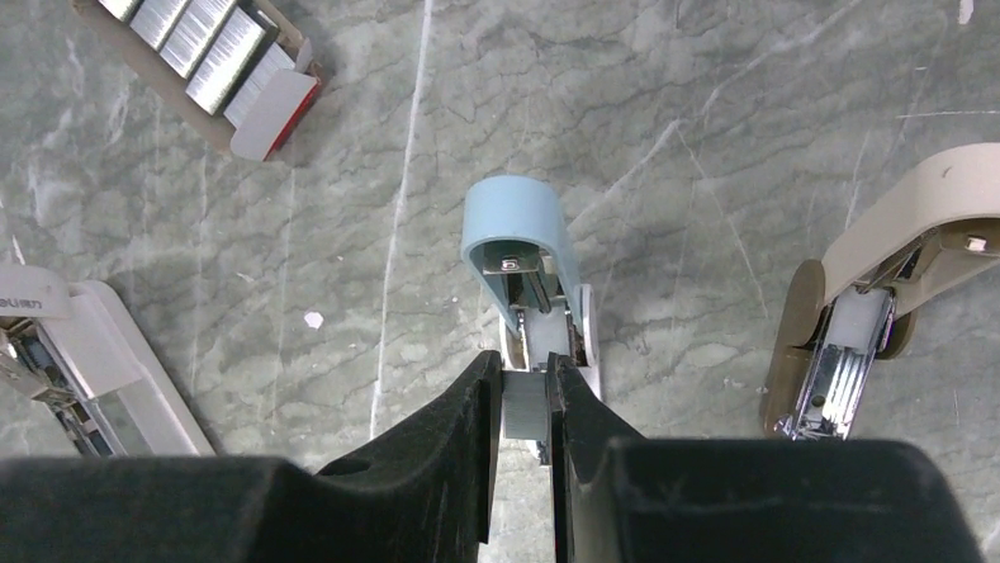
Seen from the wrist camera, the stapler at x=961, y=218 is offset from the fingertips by 8 cm right.
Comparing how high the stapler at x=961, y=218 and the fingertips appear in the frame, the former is higher.
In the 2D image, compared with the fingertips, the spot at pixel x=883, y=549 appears lower.
